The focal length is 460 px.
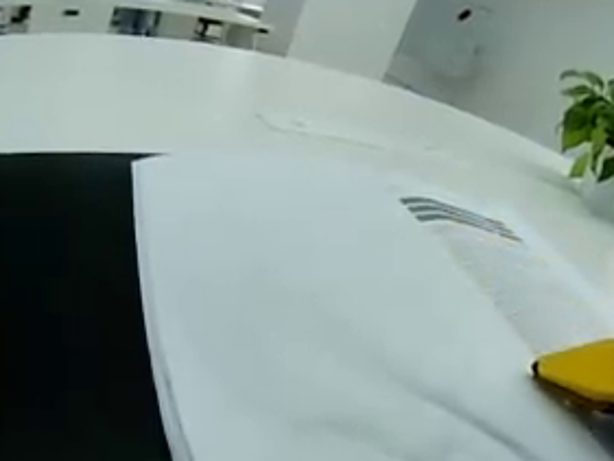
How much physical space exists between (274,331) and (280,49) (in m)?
2.884

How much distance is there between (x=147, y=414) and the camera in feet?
0.445

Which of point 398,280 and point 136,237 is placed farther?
point 398,280

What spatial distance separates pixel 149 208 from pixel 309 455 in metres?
0.169

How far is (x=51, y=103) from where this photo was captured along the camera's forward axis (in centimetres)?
38.5

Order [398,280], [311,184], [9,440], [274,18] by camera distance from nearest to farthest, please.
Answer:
[9,440], [398,280], [311,184], [274,18]

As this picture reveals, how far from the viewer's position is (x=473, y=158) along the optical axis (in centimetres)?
67.2

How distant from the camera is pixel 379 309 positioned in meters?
0.217

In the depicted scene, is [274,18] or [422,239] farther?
[274,18]

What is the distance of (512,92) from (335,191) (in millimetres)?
2880

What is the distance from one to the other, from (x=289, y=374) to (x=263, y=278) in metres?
0.061

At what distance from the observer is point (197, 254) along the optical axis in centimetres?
22.1

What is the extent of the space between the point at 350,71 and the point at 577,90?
2.296 metres

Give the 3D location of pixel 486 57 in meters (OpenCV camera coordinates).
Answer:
(1.194, -1.267, 2.900)

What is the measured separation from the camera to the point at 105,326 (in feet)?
0.539

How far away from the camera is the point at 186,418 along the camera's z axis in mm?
136

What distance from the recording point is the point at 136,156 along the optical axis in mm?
314

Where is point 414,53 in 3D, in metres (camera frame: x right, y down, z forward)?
(0.811, -1.450, 3.436)

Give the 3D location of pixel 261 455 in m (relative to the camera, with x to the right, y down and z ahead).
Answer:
(-0.015, 0.069, 0.130)

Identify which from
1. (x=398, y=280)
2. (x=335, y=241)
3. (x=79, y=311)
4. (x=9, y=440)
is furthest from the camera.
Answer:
(x=335, y=241)

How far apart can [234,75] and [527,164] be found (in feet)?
1.970

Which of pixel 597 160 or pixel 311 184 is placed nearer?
pixel 311 184

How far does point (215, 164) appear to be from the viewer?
0.325 m
